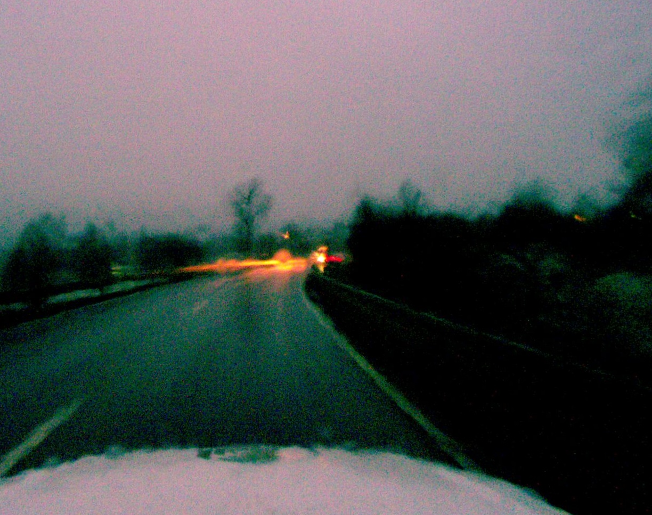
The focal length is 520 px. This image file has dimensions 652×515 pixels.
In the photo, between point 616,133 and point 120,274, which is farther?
point 120,274

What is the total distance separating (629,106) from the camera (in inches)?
372

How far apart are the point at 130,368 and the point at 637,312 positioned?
7.82 m

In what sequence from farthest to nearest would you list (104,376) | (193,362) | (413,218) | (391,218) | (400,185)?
(400,185) → (413,218) → (391,218) → (193,362) → (104,376)

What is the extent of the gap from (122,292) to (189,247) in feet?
137

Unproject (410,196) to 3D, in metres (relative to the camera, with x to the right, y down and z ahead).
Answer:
(6.16, -4.73, 43.02)

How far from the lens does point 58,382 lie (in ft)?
18.6

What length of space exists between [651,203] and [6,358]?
36.0 feet

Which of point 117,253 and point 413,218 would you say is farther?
point 413,218

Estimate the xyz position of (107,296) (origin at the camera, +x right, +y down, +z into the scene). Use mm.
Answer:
(-8395, 1486, 18419)

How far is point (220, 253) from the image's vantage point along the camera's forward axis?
43492 mm

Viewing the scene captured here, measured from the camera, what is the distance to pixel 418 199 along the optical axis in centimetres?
4233

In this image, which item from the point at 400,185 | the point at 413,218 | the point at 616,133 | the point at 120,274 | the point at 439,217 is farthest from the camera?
the point at 400,185

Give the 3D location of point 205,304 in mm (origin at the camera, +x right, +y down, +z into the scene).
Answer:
(-3830, 1438, 15497)

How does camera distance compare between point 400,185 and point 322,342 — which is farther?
point 400,185

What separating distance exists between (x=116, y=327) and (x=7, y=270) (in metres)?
17.0

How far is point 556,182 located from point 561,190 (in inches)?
16.5

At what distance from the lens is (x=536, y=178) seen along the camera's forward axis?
23164 mm

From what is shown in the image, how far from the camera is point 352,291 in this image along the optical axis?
1287 centimetres

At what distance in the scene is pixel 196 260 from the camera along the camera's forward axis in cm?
6036

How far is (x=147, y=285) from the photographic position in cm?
2465

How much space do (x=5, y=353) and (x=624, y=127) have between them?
10.5 metres

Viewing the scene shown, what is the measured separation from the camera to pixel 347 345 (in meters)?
8.77
